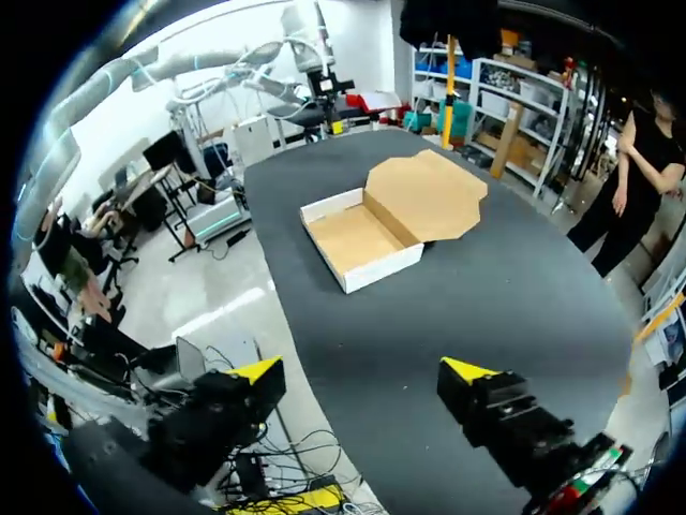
Operator: How much further away from here is the surface at (512, 140) than the surface at (373, 295)?
a: 248.7 centimeters b: 133.2 centimeters c: 71.3 centimeters d: 464.3 centimeters
Robot: b
Operator: Which is nearer to the camera, would you say: the surface at (349, 379) or the box @ (360, 237)?
a: the box @ (360, 237) b: the surface at (349, 379)
Robot: b
Operator: quick check: the surface at (407, 348) or the surface at (337, 107) closer to cam?
a: the surface at (407, 348) b: the surface at (337, 107)
Robot: a
Operator: depth check: the surface at (242, 256) beyond the surface at (284, 100)?
a: Yes b: No
Robot: a
Operator: dist the surface at (373, 295) to the box @ (360, 237)?
a: 24.5 centimeters b: 6.6 centimeters c: 12.8 centimeters
Robot: c
